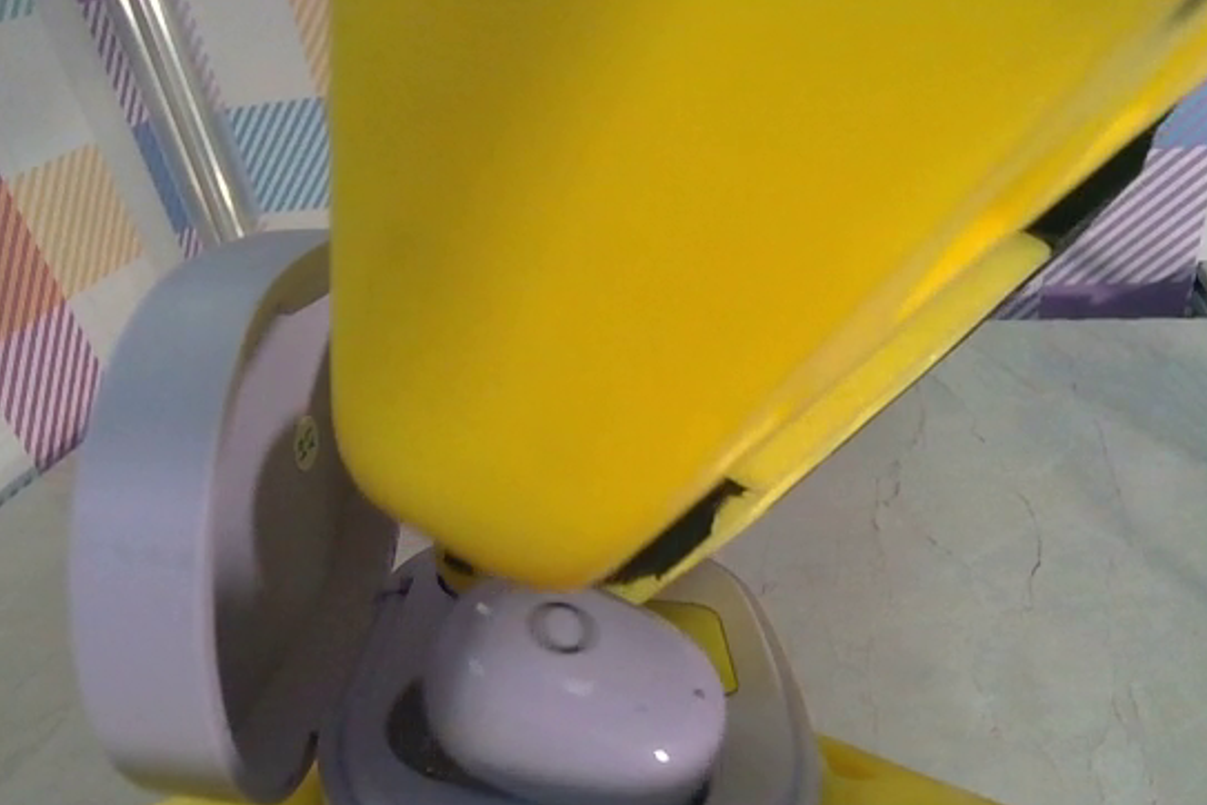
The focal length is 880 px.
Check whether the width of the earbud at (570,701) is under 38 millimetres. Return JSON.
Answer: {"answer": true}
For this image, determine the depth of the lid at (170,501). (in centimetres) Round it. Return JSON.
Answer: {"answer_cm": 5}
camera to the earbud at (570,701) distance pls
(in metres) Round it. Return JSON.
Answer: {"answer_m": 0.06}
